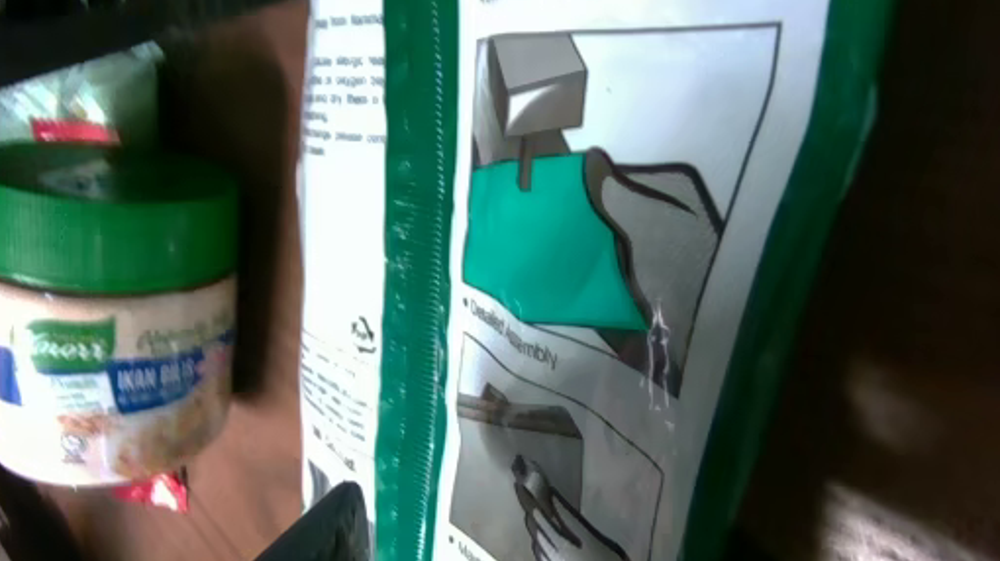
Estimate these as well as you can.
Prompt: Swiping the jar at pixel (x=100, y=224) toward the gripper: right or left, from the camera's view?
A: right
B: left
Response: A

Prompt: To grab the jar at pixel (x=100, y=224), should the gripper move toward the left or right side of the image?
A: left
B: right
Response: A

